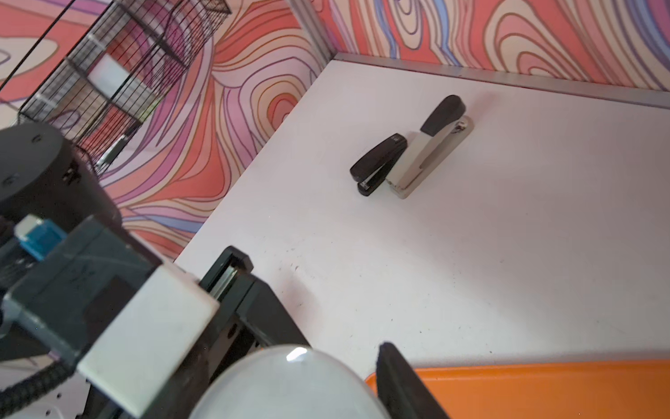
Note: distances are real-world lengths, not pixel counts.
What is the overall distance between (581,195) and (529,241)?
0.242ft

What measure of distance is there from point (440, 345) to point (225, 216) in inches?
19.56

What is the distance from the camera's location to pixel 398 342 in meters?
0.394

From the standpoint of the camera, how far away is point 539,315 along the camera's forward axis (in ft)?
1.140

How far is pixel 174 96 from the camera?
0.606 meters

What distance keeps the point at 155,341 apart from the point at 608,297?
402mm

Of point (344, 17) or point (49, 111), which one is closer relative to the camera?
point (49, 111)

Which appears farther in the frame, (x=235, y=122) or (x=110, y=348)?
(x=235, y=122)

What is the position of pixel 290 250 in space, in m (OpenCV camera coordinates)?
(-0.084, 0.068, 0.538)

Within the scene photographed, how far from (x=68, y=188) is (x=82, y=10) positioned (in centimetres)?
53.2

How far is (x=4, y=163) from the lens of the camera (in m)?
0.126

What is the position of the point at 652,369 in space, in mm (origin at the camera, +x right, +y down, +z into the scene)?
(262, 123, 298)

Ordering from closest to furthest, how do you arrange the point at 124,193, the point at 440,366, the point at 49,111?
1. the point at 440,366
2. the point at 49,111
3. the point at 124,193

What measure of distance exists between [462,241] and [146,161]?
2.091ft

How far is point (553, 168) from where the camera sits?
406mm

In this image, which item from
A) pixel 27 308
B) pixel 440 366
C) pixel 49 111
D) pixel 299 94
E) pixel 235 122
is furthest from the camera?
pixel 299 94

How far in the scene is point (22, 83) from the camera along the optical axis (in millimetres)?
432

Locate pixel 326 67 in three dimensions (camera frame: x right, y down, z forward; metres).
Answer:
(-0.026, -0.339, 0.749)

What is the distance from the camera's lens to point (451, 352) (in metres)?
0.366

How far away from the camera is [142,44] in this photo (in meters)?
0.512

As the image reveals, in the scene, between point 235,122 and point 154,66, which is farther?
point 235,122

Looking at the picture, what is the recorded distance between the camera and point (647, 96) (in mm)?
404

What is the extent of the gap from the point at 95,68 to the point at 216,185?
37.3 cm
